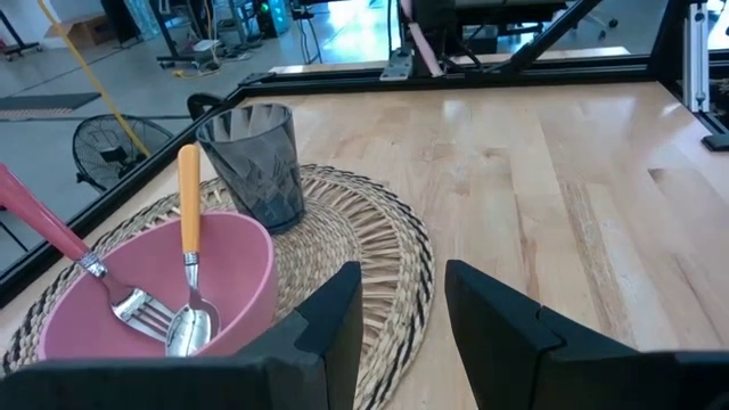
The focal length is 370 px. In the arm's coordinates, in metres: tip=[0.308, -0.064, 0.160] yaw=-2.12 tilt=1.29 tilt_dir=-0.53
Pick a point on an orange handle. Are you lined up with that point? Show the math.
Orange handle: at (188, 155)
Where the gripper would land if lowered straight down: below the picture
Error right in the picture ~ -0.166 m
Error up in the picture ~ 0.201 m
Picture right, in the arm's axes = (cos(yaw), sin(yaw)) = (cos(-2.12), sin(-2.12)) = (-0.522, -0.853)
Picture up, in the arm's axes = (-sin(yaw), cos(yaw)) = (0.853, -0.522)
Move = error right * picture right + error up * picture up = -0.166 * (-0.522, -0.853) + 0.201 * (0.853, -0.522) = (0.258, 0.037) m
Goal = tip + move = (0.308, -0.064) + (0.258, 0.037) = (0.566, -0.027) m
Length of the move = sqrt(0.258**2 + 0.037**2) = 0.261 m
Lined up (within 0.02 m)? 0.261 >= 0.02, so no
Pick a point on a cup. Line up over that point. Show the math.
Cup: at (267, 148)
Where the gripper would land if lowered straight down: below the picture
Error right in the picture ~ -0.104 m
Error up in the picture ~ 0.218 m
Picture right, in the arm's axes = (cos(yaw), sin(yaw)) = (cos(-2.12), sin(-2.12)) = (-0.522, -0.853)
Picture up, in the arm's axes = (-sin(yaw), cos(yaw)) = (0.853, -0.522)
Move = error right * picture right + error up * picture up = -0.104 * (-0.522, -0.853) + 0.218 * (0.853, -0.522) = (0.240, -0.025) m
Goal = tip + move = (0.308, -0.064) + (0.240, -0.025) = (0.548, -0.089) m
Length of the move = sqrt(0.240**2 + (-0.025)**2) = 0.241 m
Lined up to begin with (within 0.02 m)? 0.241 >= 0.02, so no
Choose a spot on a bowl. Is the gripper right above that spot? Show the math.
Bowl: at (84, 334)
Where the gripper would land if lowered straight down: below the picture
Error right in the picture ~ -0.217 m
Error up in the picture ~ 0.076 m
Picture right, in the arm's axes = (cos(yaw), sin(yaw)) = (cos(-2.12), sin(-2.12)) = (-0.522, -0.853)
Picture up, in the arm's axes = (-sin(yaw), cos(yaw)) = (0.853, -0.522)
Move = error right * picture right + error up * picture up = -0.217 * (-0.522, -0.853) + 0.076 * (0.853, -0.522) = (0.178, 0.145) m
Goal = tip + move = (0.308, -0.064) + (0.178, 0.145) = (0.486, 0.081) m
Length of the move = sqrt(0.178**2 + 0.145**2) = 0.230 m
Lined up (within 0.02 m)? 0.230 >= 0.02, so no
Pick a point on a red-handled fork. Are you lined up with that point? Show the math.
Red-handled fork: at (140, 311)
Where the gripper would land if lowered straight down: below the picture
Error right in the picture ~ -0.197 m
Error up in the picture ~ 0.105 m
Picture right, in the arm's axes = (cos(yaw), sin(yaw)) = (cos(-2.12), sin(-2.12)) = (-0.522, -0.853)
Picture up, in the arm's axes = (-sin(yaw), cos(yaw)) = (0.853, -0.522)
Move = error right * picture right + error up * picture up = -0.197 * (-0.522, -0.853) + 0.105 * (0.853, -0.522) = (0.192, 0.113) m
Goal = tip + move = (0.308, -0.064) + (0.192, 0.113) = (0.500, 0.049) m
Length of the move = sqrt(0.192**2 + 0.113**2) = 0.223 m
Lined up (within 0.02 m)? 0.223 >= 0.02, so no
